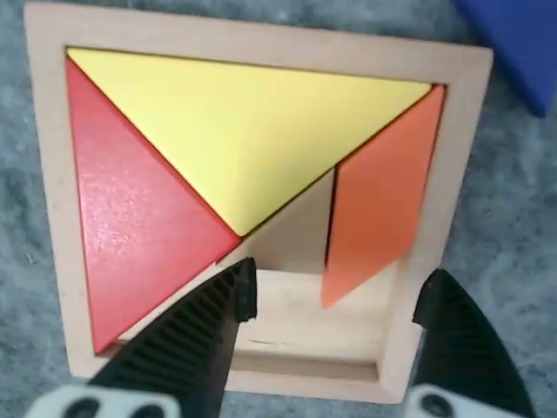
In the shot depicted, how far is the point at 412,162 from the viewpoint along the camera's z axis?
11.7cm

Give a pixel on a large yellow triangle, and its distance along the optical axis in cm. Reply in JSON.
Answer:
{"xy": [244, 131], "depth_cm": 11.6}

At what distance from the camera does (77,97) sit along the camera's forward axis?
114 millimetres

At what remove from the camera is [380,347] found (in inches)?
5.76

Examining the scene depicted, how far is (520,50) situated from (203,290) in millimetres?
105

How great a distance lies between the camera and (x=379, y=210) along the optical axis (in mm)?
123

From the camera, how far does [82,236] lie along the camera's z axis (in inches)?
5.10

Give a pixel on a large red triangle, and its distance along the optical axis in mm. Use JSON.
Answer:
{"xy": [131, 218], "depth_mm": 127}

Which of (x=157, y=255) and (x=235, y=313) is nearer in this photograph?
(x=235, y=313)

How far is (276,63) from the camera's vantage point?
0.110 m

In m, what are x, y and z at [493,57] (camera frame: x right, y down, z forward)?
(0.061, -0.041, 0.111)

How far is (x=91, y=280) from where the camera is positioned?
5.32 inches

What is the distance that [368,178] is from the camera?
11.9 cm

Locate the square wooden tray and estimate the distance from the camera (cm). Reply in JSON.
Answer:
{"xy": [262, 40], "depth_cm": 10.8}

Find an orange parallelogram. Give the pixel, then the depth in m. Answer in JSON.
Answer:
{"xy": [379, 192], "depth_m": 0.121}

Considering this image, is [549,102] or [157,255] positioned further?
[157,255]

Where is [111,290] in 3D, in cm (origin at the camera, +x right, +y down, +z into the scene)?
(-5.6, 2.9, 13.6)

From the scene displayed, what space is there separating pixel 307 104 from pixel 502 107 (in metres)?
0.058

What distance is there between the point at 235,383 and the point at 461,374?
3.60 inches

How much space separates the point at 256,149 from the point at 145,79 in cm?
3.7
